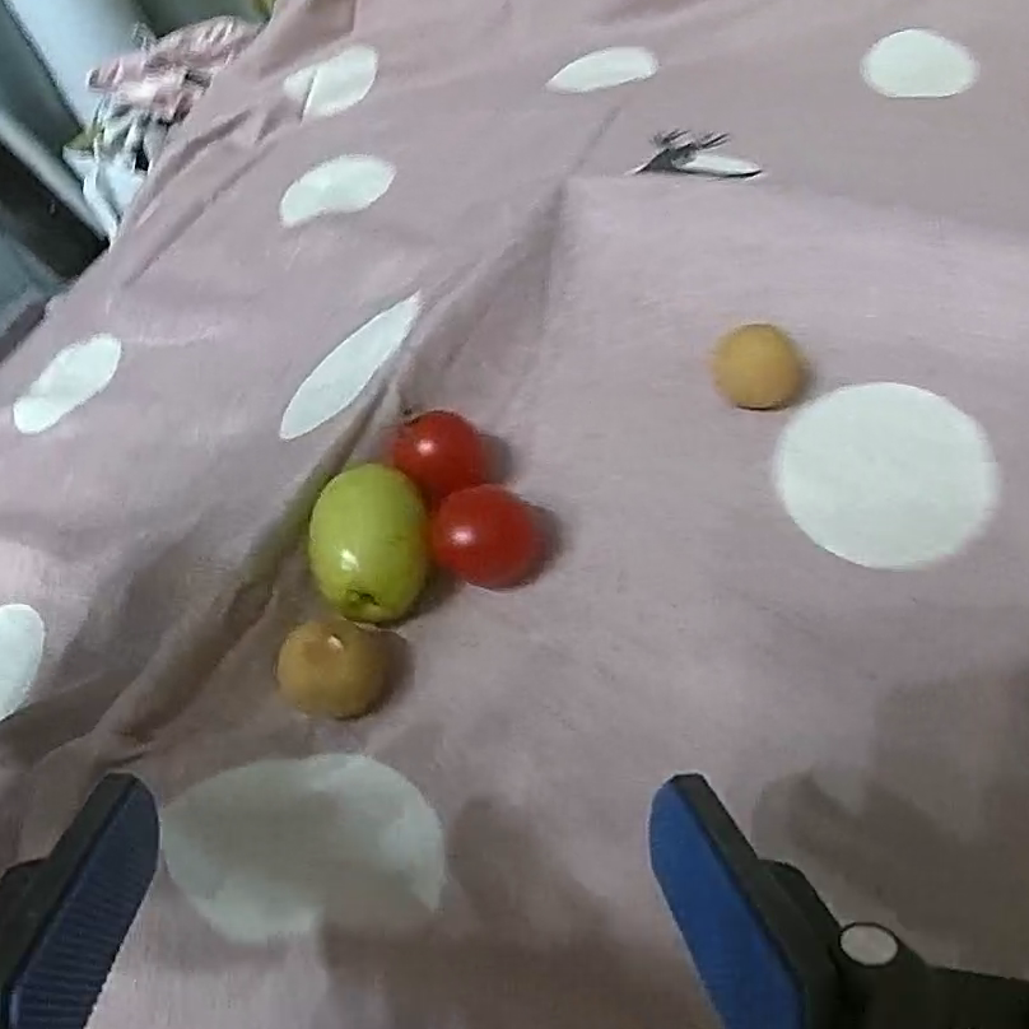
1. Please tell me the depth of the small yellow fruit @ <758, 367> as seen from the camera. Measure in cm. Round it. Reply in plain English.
It's roughly 21cm from the lens.
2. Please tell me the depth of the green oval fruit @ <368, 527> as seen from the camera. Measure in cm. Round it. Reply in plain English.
It's roughly 21cm from the lens.
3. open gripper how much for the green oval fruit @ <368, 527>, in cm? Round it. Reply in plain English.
That'd be about 3cm.
